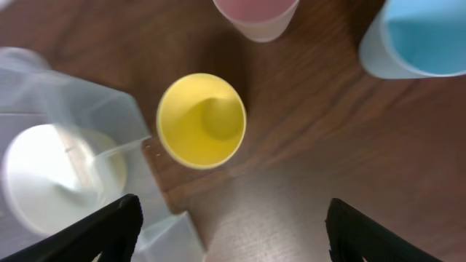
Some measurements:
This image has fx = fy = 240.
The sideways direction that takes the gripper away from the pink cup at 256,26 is left.
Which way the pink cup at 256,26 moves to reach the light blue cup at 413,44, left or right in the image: right.
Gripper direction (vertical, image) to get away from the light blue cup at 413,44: down.
